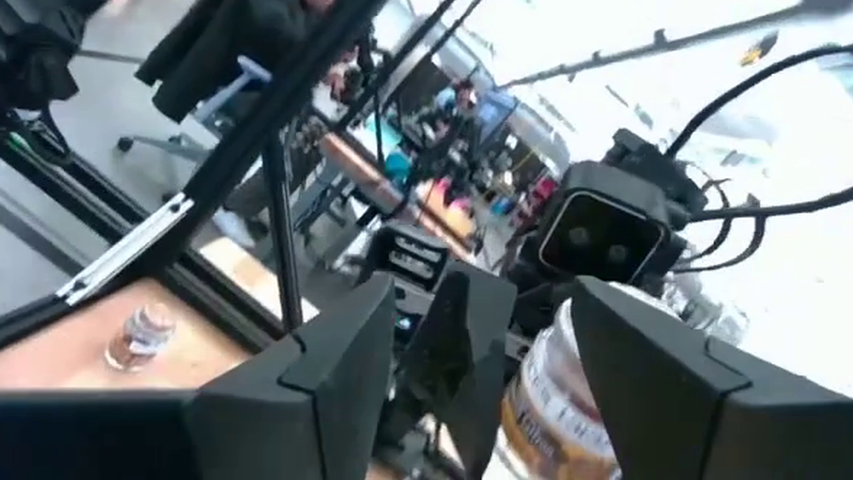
left or right from the jaws to the jar located at (556, 395)	Right
required vertical gripper shift to the jar located at (556, 395), wrist frame	Down by 3 centimetres
